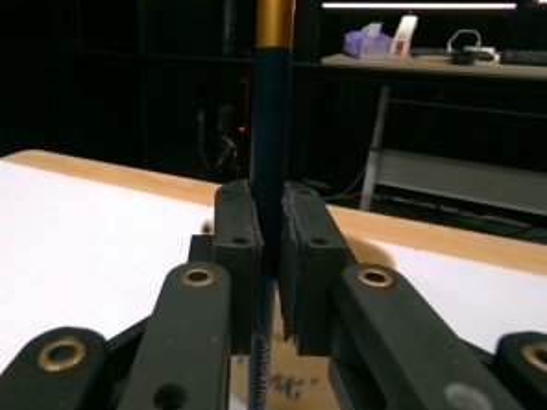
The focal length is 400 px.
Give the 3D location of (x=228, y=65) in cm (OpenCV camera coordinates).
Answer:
(-12.6, -38.5, 109.5)

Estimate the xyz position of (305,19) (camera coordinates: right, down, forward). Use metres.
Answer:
(0.115, -0.680, 1.479)

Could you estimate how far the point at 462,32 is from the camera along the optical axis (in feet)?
4.882

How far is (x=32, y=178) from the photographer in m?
0.465

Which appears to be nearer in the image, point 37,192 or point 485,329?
point 485,329

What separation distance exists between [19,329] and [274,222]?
239 millimetres

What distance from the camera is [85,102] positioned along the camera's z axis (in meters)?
1.356

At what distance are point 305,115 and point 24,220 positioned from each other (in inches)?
56.20

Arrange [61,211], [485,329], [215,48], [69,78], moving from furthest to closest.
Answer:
[215,48]
[69,78]
[61,211]
[485,329]

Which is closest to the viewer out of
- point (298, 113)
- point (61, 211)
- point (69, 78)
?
point (61, 211)

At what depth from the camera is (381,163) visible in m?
1.651

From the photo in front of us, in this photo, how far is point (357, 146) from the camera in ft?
5.990

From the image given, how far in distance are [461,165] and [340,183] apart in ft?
1.685

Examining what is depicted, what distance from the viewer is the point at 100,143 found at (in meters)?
1.453

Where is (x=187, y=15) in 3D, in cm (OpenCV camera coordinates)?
(-33.0, -72.6, 149.8)

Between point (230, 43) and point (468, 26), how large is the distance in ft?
3.333

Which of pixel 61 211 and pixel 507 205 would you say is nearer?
pixel 61 211

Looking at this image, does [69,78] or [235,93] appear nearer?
[69,78]

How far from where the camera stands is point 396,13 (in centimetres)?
141.2

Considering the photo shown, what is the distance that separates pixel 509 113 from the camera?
1.480 metres

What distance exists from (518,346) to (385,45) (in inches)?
48.87

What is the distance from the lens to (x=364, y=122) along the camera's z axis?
1801 millimetres

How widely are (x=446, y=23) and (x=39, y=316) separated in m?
1.717
